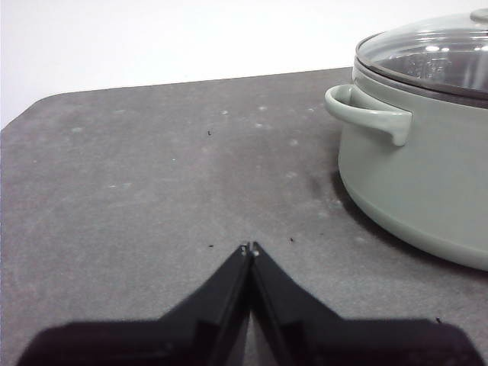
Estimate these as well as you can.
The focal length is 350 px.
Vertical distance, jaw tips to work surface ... 0.12m
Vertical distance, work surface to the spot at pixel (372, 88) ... 0.13m
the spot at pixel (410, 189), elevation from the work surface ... 0.07m
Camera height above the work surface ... 0.21m
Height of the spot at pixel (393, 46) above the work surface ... 0.13m
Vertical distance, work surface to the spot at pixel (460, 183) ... 0.08m
